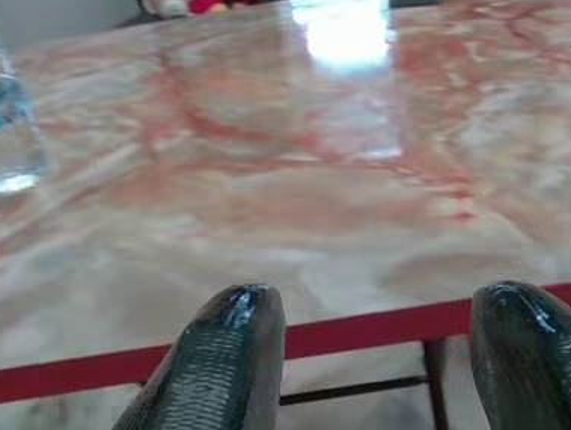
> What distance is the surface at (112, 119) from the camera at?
21.5 in
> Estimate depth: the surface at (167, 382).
2.6 in
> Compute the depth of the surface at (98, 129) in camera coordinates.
20.9 in
